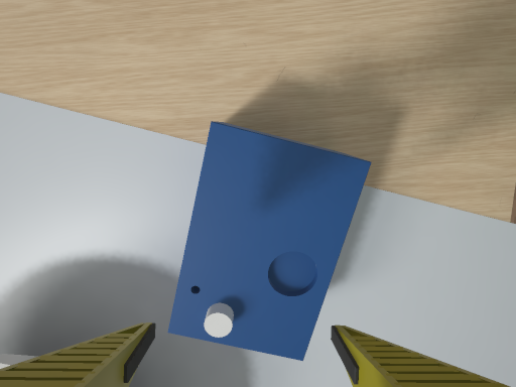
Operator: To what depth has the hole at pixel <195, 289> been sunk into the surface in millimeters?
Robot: 6
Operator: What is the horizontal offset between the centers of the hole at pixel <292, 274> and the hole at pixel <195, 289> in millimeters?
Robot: 57
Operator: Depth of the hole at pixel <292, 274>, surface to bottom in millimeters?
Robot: 5
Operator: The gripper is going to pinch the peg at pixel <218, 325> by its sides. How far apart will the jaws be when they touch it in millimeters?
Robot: 16
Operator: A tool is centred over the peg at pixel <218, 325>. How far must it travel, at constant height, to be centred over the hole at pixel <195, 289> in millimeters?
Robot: 22
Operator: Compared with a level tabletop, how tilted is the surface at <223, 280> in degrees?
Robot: 0
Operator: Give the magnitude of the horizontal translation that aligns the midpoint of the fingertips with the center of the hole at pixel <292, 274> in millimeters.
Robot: 26
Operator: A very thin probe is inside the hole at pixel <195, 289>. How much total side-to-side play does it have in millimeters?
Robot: 5
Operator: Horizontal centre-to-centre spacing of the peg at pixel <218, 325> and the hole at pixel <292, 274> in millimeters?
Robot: 50
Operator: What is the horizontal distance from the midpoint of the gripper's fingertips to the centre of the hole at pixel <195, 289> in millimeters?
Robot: 36
